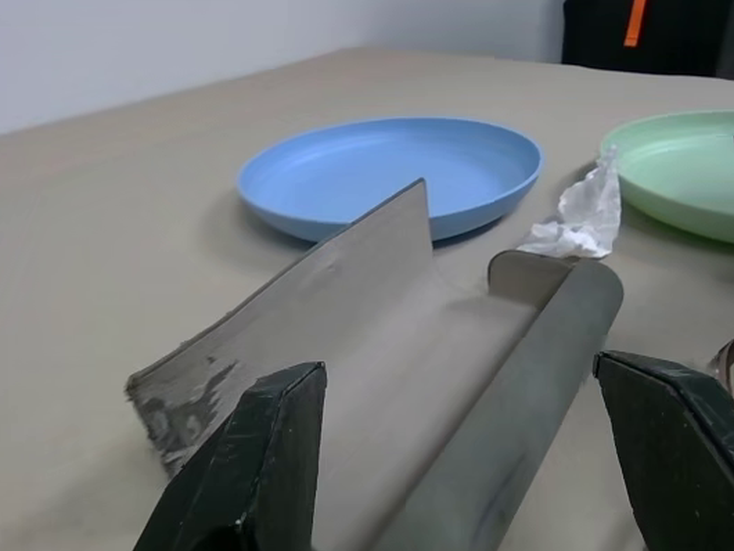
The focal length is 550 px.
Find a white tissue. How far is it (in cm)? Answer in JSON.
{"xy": [582, 229], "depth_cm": 24.2}
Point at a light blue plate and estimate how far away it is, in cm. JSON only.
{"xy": [317, 180], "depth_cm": 35.1}
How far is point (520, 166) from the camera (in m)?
0.34
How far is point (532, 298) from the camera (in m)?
0.22
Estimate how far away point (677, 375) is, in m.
0.08
